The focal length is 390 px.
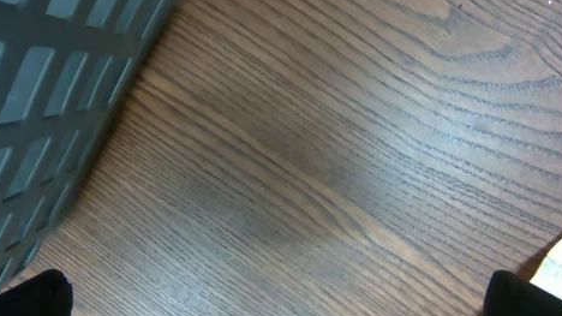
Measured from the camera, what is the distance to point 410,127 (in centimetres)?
22.6

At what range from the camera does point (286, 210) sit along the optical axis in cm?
23.9

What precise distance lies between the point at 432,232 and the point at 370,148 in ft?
0.205

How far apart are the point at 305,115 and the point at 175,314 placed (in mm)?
154

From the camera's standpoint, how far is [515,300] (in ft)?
0.273

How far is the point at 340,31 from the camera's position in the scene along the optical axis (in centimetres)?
22.2

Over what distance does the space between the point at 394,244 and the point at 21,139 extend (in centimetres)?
19.8

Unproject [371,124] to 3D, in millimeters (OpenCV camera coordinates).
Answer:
(53, -20, 228)

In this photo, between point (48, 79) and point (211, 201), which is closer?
point (48, 79)

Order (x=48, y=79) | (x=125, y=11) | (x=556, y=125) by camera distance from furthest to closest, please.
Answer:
(x=556, y=125)
(x=125, y=11)
(x=48, y=79)

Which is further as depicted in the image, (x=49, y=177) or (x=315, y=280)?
(x=315, y=280)

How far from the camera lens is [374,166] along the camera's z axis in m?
0.231

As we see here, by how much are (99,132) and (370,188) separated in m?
0.154

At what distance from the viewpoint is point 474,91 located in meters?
0.221

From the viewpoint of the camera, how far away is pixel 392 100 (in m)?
0.225

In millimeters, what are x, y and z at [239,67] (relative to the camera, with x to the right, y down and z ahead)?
(-24, -53, 230)

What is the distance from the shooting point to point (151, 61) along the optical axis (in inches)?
9.19

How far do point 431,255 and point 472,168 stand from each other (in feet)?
0.185

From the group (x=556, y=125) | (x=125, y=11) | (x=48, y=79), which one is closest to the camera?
(x=48, y=79)

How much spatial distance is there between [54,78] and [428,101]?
0.186 meters

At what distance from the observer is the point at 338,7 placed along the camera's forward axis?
22.1cm

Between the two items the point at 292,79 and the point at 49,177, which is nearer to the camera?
the point at 49,177

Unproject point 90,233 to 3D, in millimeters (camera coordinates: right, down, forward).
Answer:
(-124, 49, 251)
